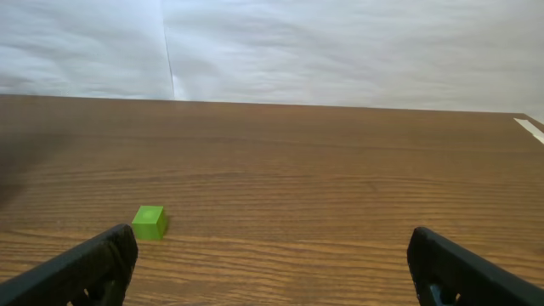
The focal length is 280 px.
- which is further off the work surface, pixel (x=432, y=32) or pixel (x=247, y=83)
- pixel (x=432, y=32)
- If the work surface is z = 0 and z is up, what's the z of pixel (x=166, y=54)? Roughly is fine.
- 103 mm
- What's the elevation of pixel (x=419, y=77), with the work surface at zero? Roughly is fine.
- 73 mm
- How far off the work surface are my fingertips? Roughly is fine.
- 169 mm
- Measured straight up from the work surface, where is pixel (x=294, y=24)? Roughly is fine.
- 167 mm
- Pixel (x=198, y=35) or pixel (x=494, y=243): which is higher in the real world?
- pixel (x=198, y=35)
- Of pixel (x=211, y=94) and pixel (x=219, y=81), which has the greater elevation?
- pixel (x=219, y=81)
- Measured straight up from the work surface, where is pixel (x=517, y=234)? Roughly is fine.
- 0 mm
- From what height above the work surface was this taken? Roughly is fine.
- 249 mm
